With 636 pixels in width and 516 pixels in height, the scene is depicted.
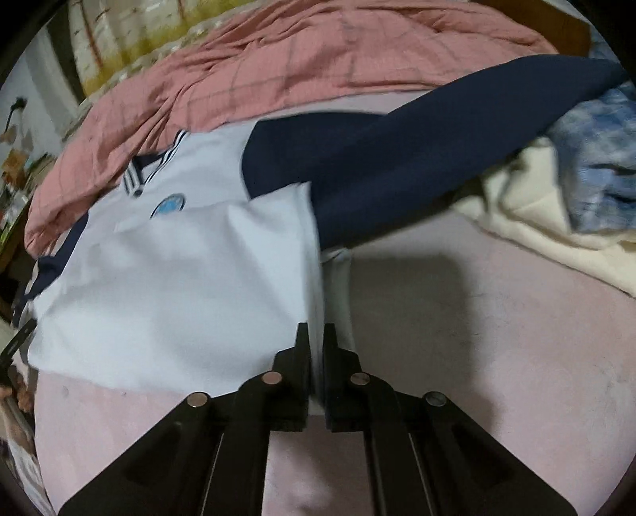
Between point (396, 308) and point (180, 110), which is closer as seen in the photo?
point (396, 308)

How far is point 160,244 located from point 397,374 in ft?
0.630

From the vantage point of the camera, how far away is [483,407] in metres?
0.087

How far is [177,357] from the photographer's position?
0.121 meters

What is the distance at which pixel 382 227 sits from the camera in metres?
0.165

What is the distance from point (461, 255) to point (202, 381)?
0.575 ft

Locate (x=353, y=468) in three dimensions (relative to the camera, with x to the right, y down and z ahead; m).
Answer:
(0.017, 0.094, 0.084)

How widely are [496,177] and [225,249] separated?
7.10 inches

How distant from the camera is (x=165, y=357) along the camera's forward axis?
0.122 metres

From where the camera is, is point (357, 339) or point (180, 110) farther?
point (180, 110)

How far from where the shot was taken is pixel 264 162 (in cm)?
23.8

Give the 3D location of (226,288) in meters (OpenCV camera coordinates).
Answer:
(-0.055, 0.013, 0.140)

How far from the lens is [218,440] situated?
0.059 metres

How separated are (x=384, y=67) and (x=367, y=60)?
3.4 centimetres

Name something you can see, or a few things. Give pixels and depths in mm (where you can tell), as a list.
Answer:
- navy sleeve (417, 159): 121 mm
- cream cloth (537, 206)
- round blue badge (169, 205): 263 mm
- blue patterned cloth (596, 159)
- pale pink bed sheet (497, 337): 104 mm
- white jacket (171, 278): 148 mm

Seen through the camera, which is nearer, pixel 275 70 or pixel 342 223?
pixel 342 223

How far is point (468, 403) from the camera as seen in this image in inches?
3.58

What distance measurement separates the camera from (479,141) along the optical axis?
0.326 ft
